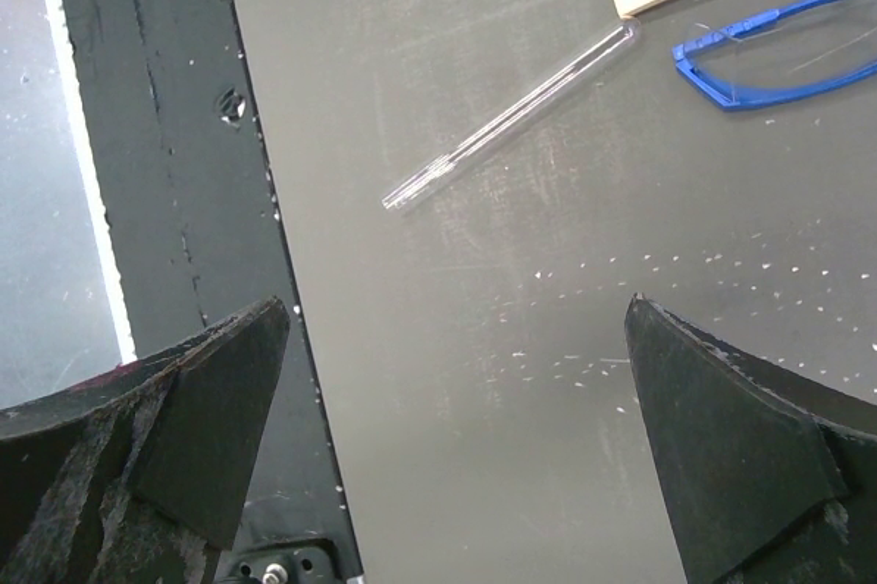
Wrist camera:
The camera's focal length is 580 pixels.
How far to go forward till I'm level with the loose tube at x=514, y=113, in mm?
148 mm

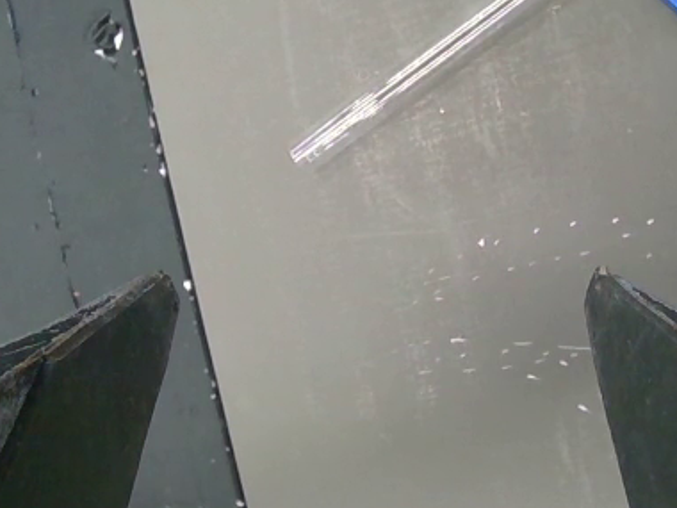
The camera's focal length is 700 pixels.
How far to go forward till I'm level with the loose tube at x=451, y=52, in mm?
145 mm

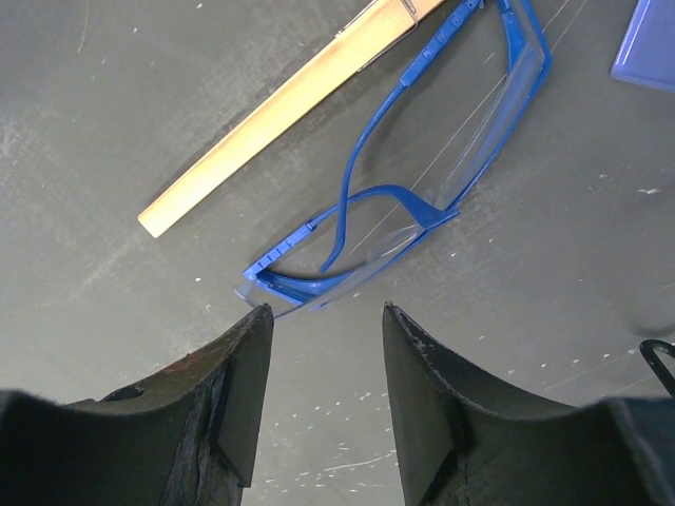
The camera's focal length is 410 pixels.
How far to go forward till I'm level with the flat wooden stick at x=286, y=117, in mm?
52 mm

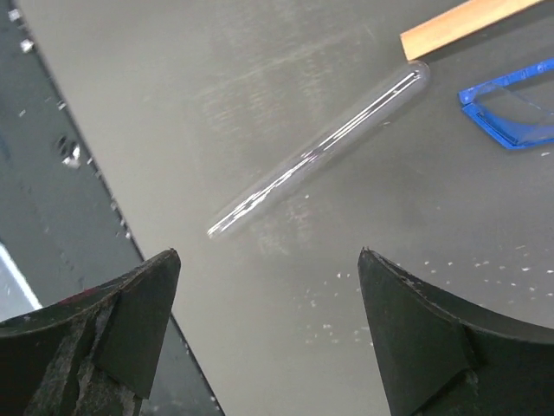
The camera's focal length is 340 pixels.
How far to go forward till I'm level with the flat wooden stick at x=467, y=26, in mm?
75 mm

